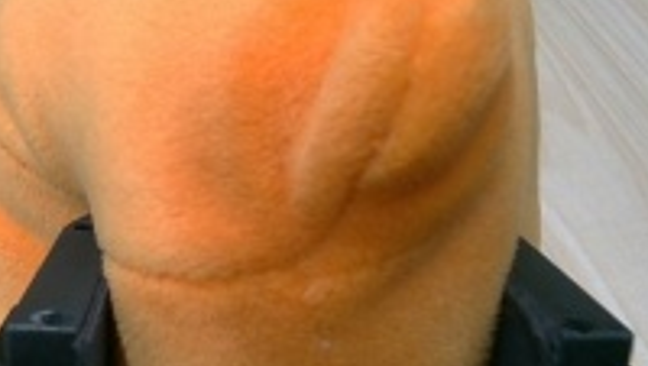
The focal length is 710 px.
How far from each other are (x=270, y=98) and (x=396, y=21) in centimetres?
1.4

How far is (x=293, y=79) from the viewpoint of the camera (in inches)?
2.65

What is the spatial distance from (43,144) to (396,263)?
0.147 feet

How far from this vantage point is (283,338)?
2.81 inches

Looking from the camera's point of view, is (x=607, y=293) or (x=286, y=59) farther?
(x=607, y=293)

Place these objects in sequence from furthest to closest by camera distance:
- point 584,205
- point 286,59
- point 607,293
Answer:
point 584,205 → point 607,293 → point 286,59

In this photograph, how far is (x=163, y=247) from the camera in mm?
69

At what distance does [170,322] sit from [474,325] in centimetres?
3.4

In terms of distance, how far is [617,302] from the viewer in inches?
8.53

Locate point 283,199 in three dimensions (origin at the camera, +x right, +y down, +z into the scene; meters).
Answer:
(-0.004, 0.002, 0.068)

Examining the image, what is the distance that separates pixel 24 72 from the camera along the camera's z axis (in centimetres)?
8.1

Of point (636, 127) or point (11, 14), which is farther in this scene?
point (636, 127)

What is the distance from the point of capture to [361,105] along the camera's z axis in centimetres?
6.8

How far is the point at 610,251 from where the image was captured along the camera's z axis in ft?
0.752

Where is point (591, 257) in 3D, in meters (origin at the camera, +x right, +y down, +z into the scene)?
(0.079, 0.023, 0.227)

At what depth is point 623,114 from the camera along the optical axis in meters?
0.271

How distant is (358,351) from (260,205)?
0.062ft

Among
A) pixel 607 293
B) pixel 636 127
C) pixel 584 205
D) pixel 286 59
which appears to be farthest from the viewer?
pixel 636 127

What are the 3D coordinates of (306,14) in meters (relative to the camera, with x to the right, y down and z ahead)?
(-0.002, -0.016, 0.068)

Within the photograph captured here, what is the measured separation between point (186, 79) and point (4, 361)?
3.4cm

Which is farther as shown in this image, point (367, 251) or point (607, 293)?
point (607, 293)

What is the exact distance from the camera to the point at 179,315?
70 millimetres

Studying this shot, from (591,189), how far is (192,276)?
0.202 metres
